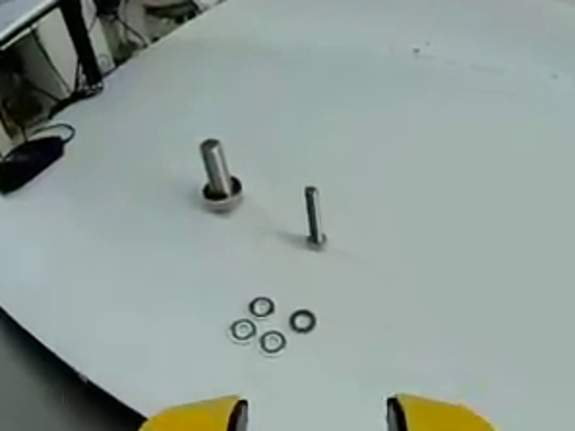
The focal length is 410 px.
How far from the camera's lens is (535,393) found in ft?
0.725

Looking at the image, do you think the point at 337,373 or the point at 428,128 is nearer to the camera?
the point at 337,373

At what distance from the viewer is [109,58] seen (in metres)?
2.195

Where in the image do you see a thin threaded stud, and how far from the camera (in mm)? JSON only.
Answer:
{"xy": [314, 217], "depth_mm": 311}

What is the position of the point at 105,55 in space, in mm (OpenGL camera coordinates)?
(-1102, 968, -2152)

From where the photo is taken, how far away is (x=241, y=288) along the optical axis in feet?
1.031

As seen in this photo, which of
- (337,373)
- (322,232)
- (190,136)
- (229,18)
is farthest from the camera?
(229,18)

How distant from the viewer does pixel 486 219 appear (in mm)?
331

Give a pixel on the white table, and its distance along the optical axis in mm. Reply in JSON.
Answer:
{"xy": [486, 165], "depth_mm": 379}

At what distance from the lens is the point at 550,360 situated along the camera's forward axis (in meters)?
0.234

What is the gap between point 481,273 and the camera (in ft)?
0.966

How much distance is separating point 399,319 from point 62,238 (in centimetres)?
33.4

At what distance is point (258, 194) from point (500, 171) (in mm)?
244

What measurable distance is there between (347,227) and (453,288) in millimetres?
105

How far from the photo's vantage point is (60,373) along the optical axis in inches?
11.00

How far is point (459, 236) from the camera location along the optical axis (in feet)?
1.056

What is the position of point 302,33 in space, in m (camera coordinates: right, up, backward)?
(0.025, 0.317, -0.660)

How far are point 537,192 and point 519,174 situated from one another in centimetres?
2.8

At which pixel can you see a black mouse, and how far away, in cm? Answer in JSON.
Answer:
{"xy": [35, 161], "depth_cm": 46.6}
